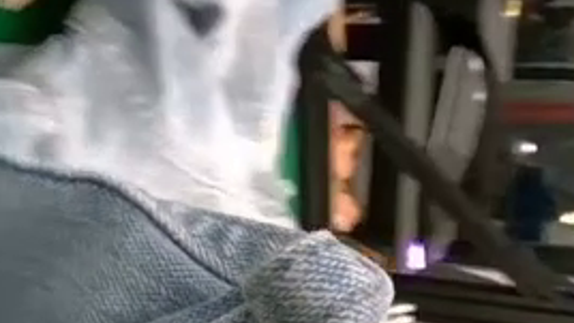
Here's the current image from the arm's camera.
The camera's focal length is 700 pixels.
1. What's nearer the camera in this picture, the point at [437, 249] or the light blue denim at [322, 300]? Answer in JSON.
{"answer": "light blue denim at [322, 300]"}
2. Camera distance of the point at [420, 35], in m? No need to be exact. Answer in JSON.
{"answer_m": 0.92}
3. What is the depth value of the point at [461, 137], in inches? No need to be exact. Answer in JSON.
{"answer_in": 45}
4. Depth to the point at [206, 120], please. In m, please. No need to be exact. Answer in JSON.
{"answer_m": 0.34}
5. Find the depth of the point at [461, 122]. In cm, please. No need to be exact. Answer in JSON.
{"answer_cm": 111}
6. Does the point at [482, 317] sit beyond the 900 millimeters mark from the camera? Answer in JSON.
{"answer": false}
